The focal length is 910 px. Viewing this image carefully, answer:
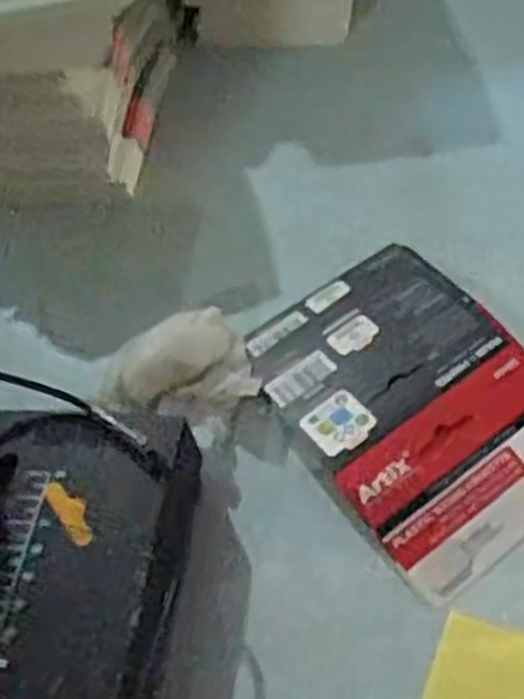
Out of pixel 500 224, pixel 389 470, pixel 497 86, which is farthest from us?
pixel 497 86

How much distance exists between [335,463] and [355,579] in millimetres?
47

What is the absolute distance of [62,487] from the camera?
1.197 feet

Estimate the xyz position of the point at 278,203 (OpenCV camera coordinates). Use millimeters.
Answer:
(10, -84, 513)

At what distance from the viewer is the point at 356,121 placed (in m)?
0.526

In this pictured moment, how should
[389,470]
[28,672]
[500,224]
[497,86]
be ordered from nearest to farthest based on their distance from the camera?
[28,672] < [389,470] < [500,224] < [497,86]

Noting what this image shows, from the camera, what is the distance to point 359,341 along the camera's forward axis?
0.420m

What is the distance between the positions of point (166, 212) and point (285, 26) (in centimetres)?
15.3

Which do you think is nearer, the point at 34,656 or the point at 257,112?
the point at 34,656

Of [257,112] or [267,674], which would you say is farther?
[257,112]

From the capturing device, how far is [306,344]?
1.411 ft

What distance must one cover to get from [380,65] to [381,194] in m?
0.108

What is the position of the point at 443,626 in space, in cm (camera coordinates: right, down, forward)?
(7.0, 10.5, 35.6)

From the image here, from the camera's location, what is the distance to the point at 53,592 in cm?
34.8

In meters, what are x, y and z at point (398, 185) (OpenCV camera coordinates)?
(0.076, -0.091, 0.493)

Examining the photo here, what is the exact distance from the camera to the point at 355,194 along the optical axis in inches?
19.47

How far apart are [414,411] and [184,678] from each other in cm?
13.7

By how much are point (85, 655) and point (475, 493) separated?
16.1 centimetres

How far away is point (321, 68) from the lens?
554mm

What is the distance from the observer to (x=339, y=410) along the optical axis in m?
0.399

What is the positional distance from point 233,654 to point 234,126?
0.303 m

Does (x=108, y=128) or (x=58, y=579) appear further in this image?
(x=108, y=128)

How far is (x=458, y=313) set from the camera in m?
0.413
